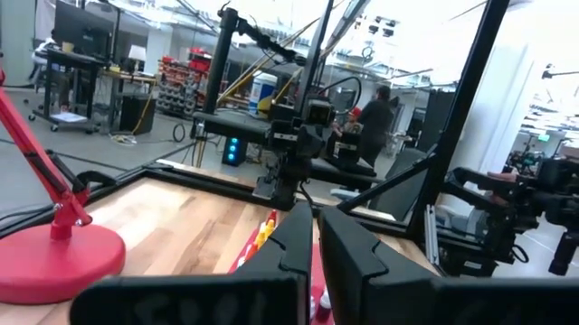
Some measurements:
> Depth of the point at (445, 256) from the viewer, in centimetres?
76.7 cm
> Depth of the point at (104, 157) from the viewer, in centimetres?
271.7 cm
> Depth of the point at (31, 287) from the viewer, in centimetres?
28.2 cm
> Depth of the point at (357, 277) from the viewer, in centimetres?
6.4 cm
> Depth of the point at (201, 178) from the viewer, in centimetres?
67.3 cm
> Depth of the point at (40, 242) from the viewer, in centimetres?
32.8 cm
